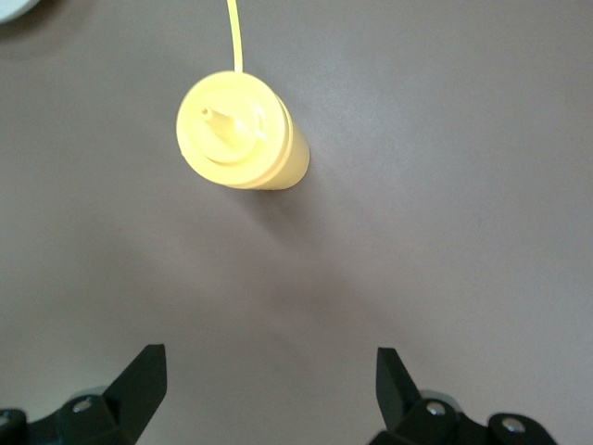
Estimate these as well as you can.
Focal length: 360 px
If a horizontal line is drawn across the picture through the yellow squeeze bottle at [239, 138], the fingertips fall below it.
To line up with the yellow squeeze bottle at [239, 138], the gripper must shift left.
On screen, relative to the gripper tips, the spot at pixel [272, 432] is lower.
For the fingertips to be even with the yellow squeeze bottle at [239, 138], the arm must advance 3.3 cm.
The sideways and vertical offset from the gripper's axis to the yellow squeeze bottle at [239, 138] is 1.9 cm to the left and 10.1 cm up.
